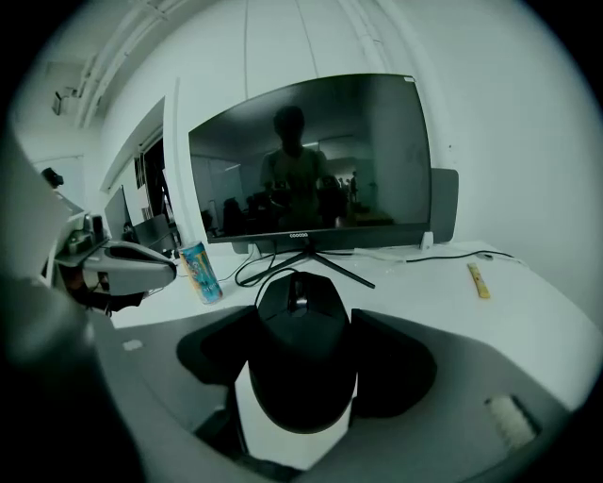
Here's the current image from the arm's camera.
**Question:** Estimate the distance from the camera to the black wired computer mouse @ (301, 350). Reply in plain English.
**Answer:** The distance between the camera and the black wired computer mouse @ (301, 350) comes out to 7.6 cm.

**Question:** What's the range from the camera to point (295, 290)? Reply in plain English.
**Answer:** In this image, the depth of point (295, 290) is roughly 11.2 cm.

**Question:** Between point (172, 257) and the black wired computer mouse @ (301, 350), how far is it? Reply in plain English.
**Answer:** Going straight from the black wired computer mouse @ (301, 350) to point (172, 257) covers 79.2 cm.

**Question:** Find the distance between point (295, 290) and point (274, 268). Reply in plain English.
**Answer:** Straight-line distance, point (295, 290) to point (274, 268): 28.9 cm.

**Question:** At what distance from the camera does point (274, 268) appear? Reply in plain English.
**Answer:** The distance between the camera and point (274, 268) comes out to 38.8 cm.

